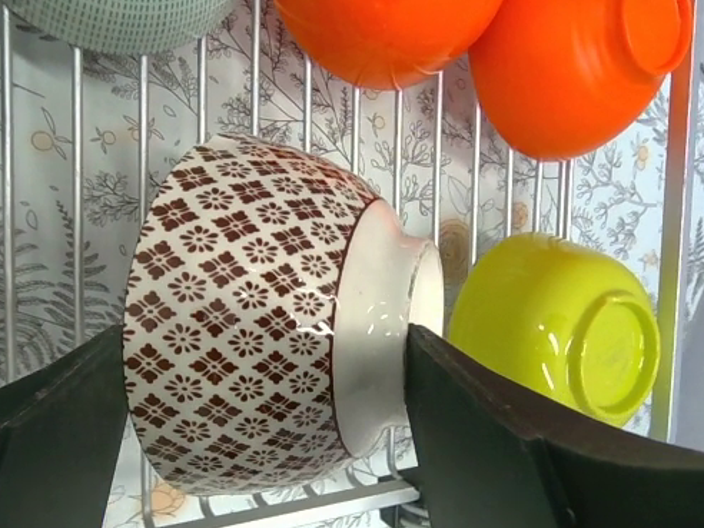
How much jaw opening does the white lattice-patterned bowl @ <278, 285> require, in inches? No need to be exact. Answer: 3 in
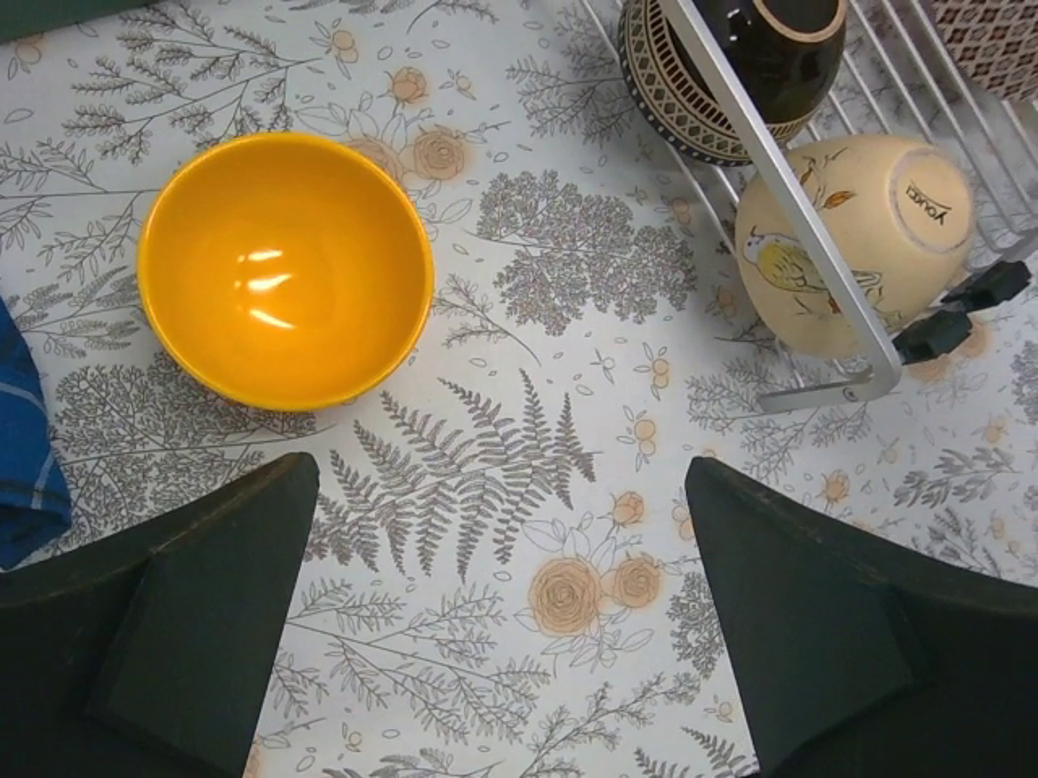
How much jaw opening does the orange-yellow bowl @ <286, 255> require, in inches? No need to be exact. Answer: 4 in
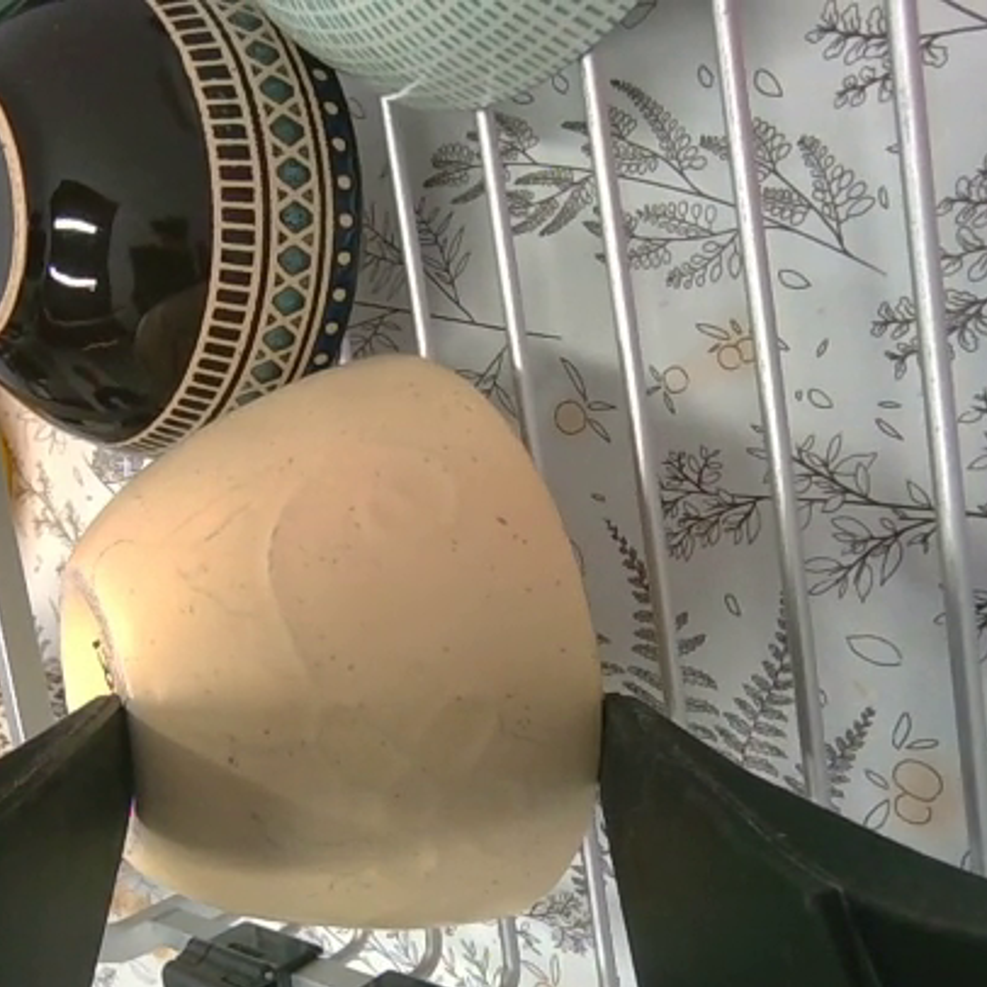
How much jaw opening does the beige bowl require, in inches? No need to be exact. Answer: 3 in
